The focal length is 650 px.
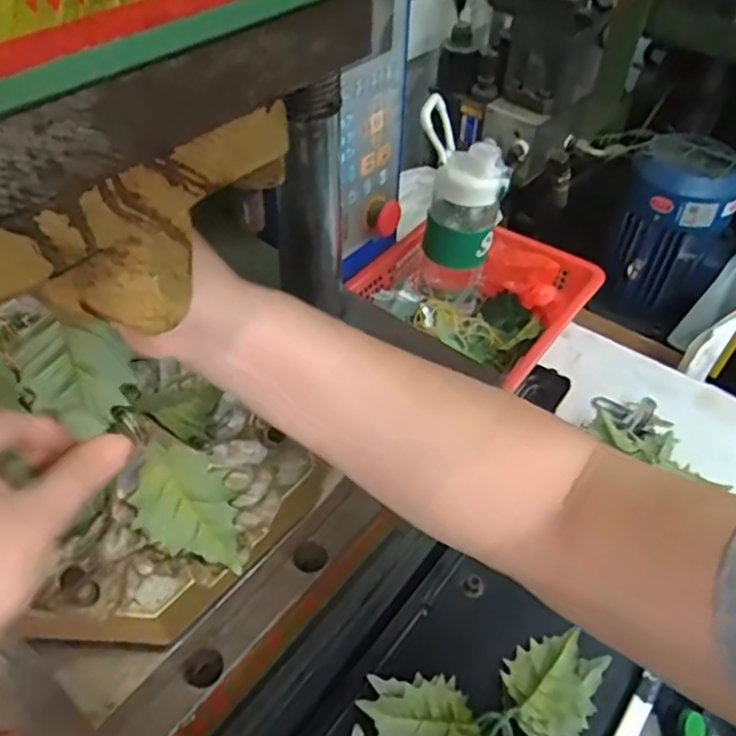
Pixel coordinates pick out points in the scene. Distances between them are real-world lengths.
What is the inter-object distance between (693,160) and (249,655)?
1072mm

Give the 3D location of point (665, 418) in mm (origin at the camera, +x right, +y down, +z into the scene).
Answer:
(318, 54, 696)

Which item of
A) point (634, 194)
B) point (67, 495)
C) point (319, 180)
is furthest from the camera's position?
point (634, 194)

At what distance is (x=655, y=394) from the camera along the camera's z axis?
722 millimetres

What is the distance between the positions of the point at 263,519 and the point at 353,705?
182mm

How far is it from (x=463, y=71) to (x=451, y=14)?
0.648 feet

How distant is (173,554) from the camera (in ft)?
1.13

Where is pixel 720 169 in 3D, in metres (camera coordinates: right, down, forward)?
(0.591, -0.333, 1.090)

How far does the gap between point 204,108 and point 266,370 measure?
13.9cm

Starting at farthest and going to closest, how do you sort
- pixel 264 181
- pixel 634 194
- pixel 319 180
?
pixel 634 194, pixel 319 180, pixel 264 181

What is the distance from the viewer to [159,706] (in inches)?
13.33

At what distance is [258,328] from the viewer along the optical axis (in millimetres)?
294

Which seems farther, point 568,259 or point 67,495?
point 568,259

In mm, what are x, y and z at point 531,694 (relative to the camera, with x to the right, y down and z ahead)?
(115, 229, 455)

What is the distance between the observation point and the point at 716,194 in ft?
3.46

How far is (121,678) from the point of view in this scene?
1.067 ft

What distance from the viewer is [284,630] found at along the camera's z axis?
0.38 metres

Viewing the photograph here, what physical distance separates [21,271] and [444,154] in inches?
23.22

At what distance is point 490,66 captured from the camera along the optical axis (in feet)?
3.73

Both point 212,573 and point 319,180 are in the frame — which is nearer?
point 212,573

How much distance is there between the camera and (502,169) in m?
0.68

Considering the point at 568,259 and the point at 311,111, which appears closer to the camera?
the point at 311,111
